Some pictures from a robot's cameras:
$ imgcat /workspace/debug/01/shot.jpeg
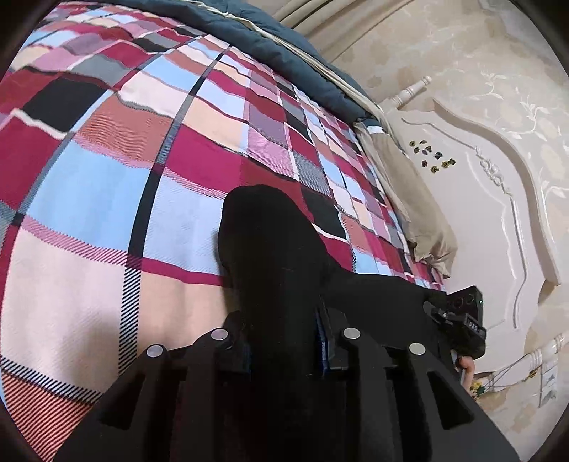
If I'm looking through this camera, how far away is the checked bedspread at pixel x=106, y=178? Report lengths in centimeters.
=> 8.1 centimetres.
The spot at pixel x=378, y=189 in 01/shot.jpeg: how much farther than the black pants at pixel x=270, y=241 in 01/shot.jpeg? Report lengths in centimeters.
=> 41.3 centimetres.
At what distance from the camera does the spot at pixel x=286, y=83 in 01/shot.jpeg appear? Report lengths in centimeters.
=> 43.9 centimetres.
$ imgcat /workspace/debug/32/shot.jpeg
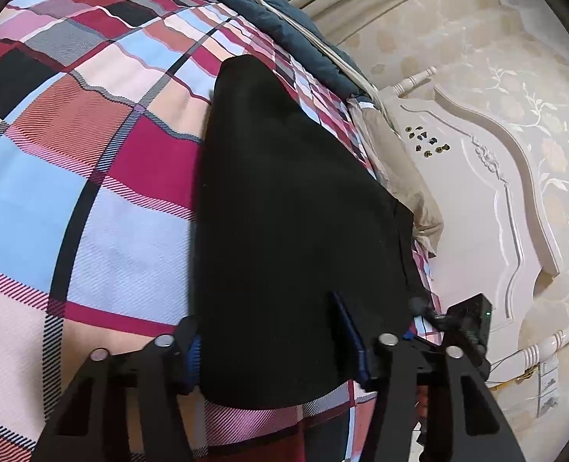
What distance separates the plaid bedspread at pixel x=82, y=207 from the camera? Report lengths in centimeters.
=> 7.1 centimetres.
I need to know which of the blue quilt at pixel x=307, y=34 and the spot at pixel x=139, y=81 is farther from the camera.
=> The blue quilt at pixel x=307, y=34.
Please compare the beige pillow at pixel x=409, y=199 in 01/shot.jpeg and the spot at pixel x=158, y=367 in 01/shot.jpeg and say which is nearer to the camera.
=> The spot at pixel x=158, y=367 in 01/shot.jpeg.
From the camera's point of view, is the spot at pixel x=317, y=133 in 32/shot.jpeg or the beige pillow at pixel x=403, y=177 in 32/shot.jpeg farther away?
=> The beige pillow at pixel x=403, y=177 in 32/shot.jpeg.
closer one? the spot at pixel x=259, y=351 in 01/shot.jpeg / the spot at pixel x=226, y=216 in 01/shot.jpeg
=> The spot at pixel x=259, y=351 in 01/shot.jpeg.
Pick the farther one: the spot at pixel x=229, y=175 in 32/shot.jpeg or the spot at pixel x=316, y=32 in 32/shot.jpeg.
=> The spot at pixel x=316, y=32 in 32/shot.jpeg.
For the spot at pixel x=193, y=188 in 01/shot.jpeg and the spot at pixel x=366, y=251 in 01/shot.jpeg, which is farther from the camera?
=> The spot at pixel x=366, y=251 in 01/shot.jpeg.
